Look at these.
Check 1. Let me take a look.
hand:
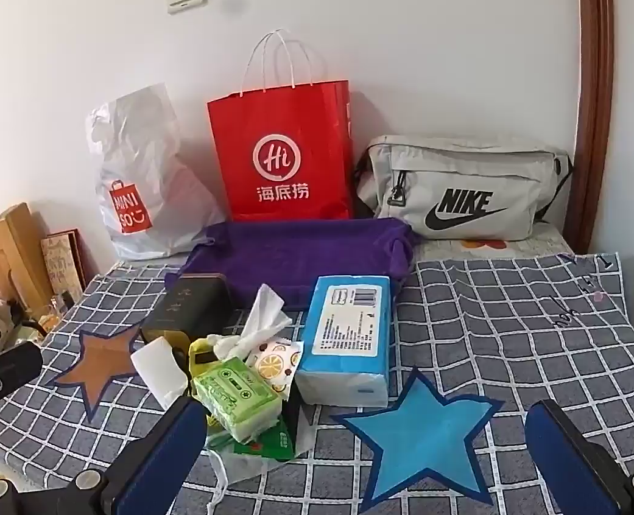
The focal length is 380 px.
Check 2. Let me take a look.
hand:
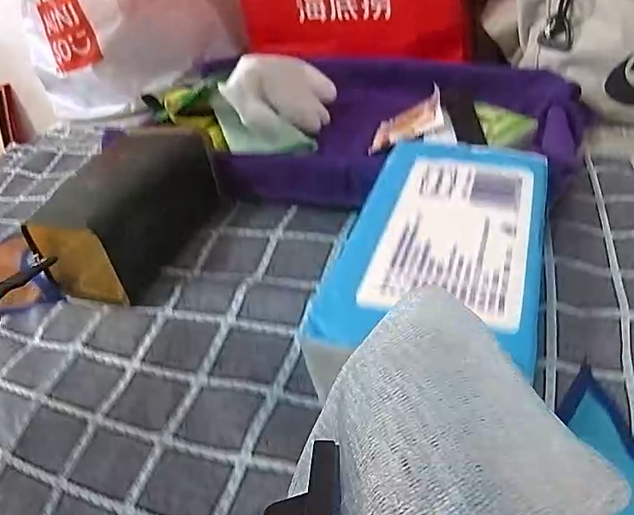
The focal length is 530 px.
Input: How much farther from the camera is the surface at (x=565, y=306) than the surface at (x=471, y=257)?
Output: 45 mm
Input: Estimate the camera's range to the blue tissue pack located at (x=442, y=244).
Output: 226 mm
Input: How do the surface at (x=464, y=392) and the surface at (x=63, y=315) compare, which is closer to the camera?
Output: the surface at (x=464, y=392)
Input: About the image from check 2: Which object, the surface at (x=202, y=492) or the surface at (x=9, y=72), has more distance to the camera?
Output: the surface at (x=9, y=72)
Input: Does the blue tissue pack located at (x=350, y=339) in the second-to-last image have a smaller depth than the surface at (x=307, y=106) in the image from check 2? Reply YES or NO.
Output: YES
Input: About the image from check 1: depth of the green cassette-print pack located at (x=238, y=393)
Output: 315 mm
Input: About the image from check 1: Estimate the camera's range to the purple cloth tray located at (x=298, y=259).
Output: 627 mm
